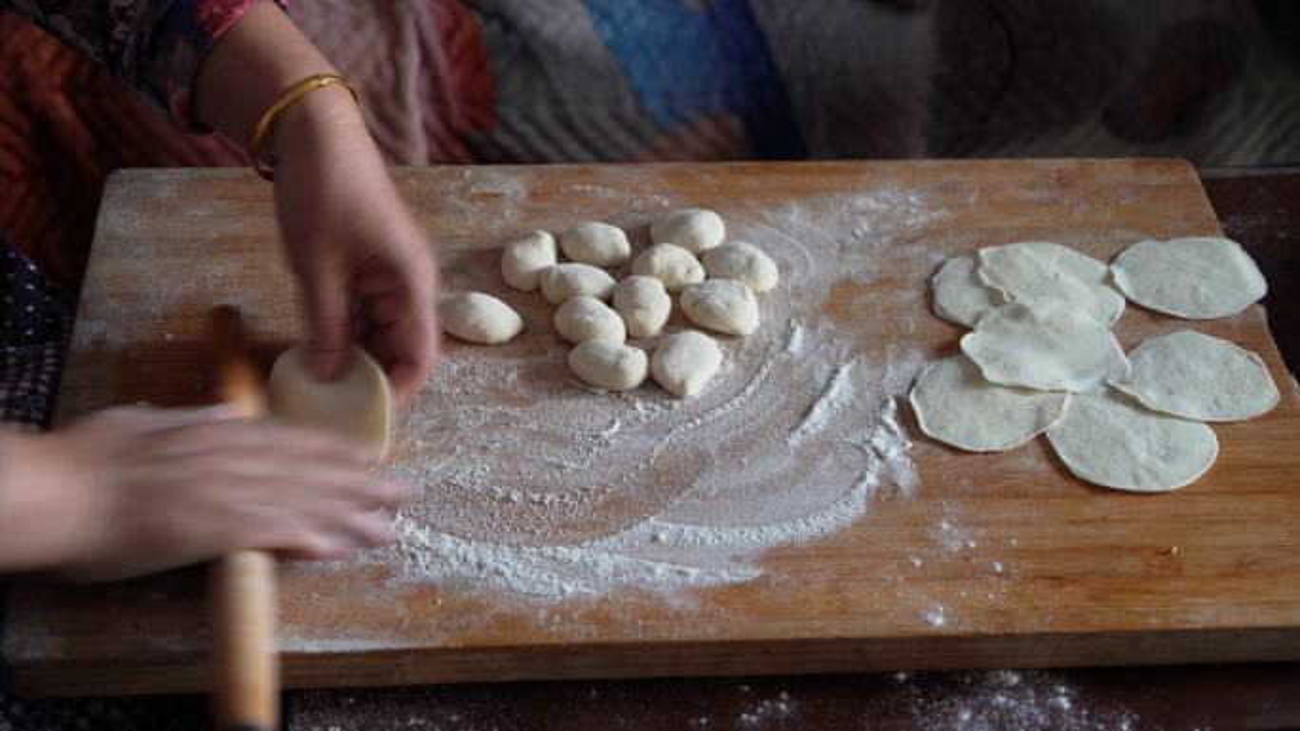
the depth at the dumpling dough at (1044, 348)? Around 113.7 cm.
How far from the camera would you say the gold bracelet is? Around 107.8 cm.
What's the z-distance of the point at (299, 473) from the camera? Around 96.8 cm.
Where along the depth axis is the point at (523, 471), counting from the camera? Around 106.8 cm.
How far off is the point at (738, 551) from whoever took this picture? Around 103.0 cm.
